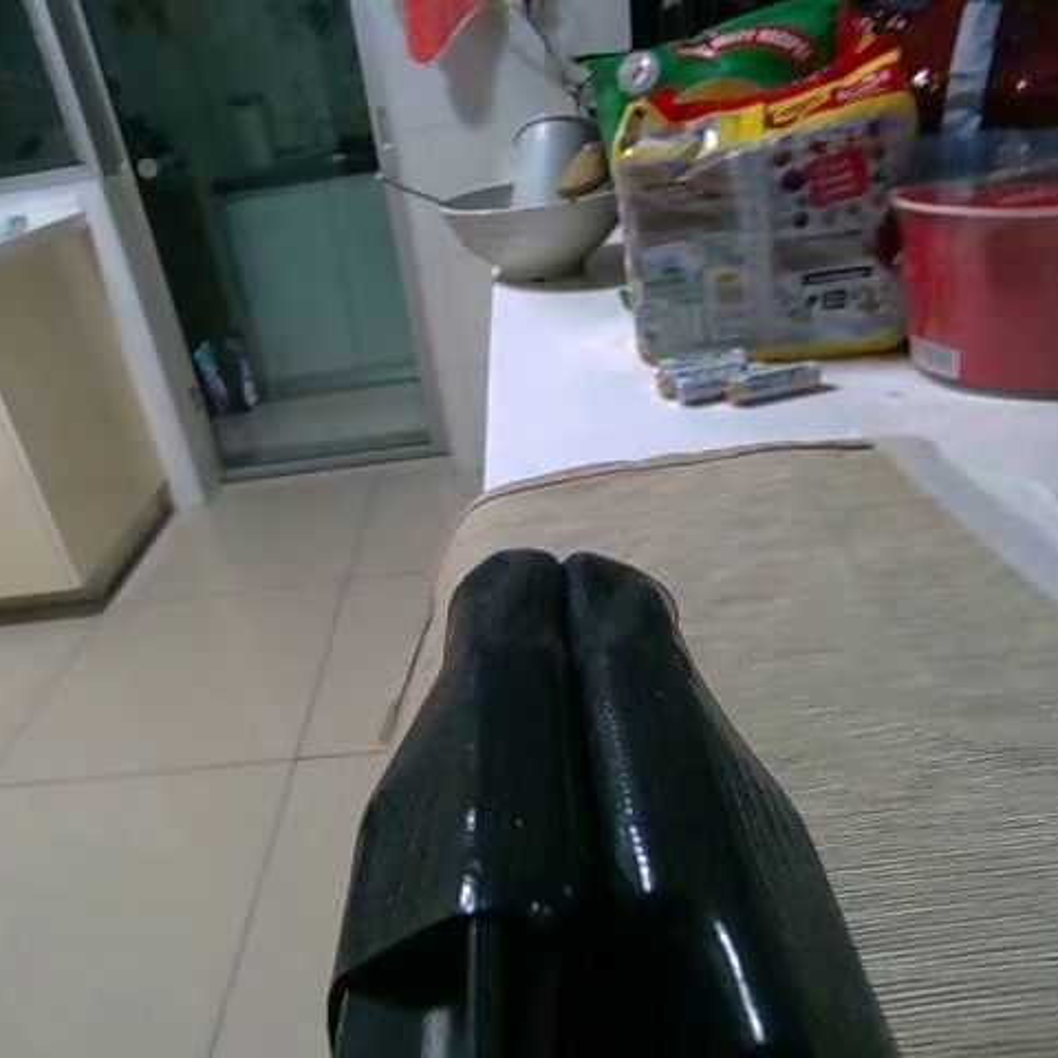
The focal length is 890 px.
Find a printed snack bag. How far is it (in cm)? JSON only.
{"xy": [754, 199], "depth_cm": 45.2}
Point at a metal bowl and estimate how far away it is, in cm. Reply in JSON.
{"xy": [530, 241], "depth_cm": 69.7}
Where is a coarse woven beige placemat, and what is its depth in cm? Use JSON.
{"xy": [975, 761], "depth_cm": 21.6}
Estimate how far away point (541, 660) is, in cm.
7.5
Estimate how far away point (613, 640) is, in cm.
7.8
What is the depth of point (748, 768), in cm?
7.0
